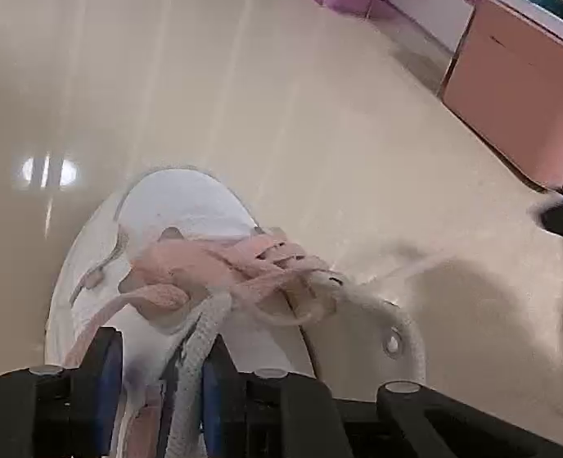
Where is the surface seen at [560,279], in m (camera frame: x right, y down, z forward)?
(0.221, 0.041, 0.438)

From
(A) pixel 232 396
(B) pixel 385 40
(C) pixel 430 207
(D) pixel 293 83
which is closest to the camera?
(A) pixel 232 396

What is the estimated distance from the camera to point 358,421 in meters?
0.09

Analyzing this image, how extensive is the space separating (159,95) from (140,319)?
13.07 inches

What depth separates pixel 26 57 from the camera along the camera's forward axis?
41.8 centimetres

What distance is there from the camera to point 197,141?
0.41 m

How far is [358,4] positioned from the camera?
79.5 centimetres

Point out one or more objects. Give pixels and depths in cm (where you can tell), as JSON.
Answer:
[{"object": "salmon box", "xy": [544, 92], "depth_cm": 52.8}, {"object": "white shoe", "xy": [184, 215]}]

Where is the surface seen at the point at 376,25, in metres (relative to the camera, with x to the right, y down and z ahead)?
(0.138, -0.275, 0.798)

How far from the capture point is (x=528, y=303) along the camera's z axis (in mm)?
394

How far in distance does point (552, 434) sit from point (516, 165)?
0.32 m

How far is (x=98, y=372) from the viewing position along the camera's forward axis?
0.10m

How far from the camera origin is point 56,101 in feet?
1.26

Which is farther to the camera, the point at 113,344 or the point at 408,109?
the point at 408,109

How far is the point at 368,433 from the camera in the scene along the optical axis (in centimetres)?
9.2

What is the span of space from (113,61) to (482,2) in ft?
1.26

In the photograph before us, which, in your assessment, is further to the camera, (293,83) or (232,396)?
(293,83)

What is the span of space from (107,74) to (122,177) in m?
0.14
